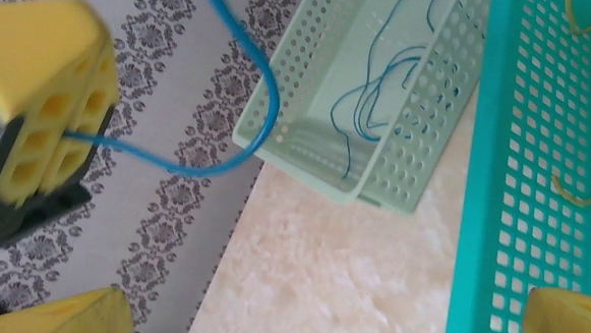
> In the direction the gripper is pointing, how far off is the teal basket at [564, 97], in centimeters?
18.1 cm
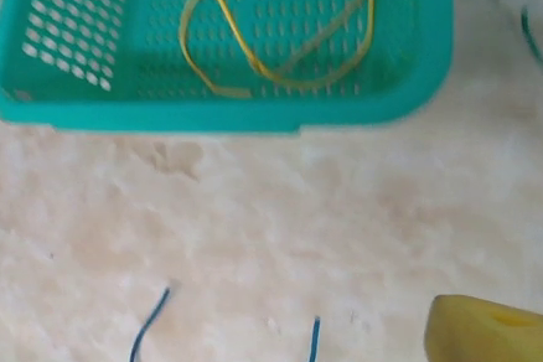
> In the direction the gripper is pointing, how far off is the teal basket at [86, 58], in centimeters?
27.9 cm
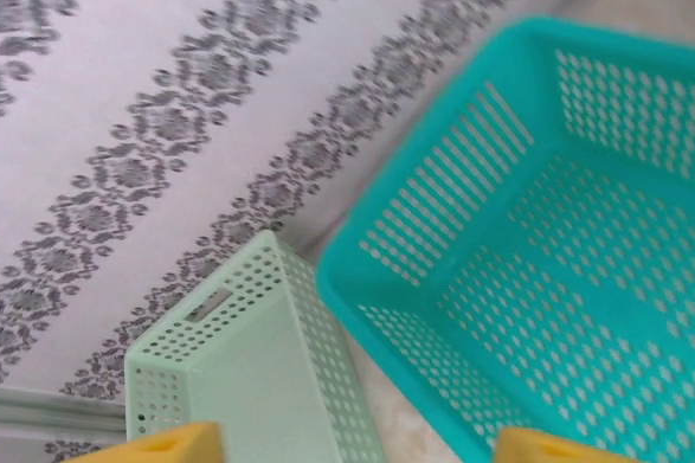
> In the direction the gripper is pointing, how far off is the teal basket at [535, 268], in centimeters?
27.4 cm
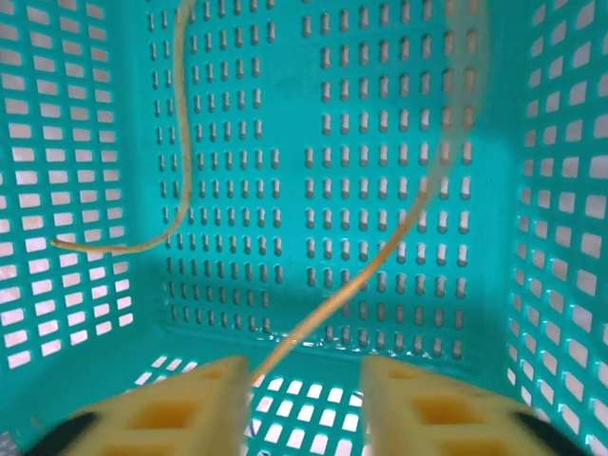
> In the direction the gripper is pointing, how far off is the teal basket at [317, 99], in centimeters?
11.8 cm
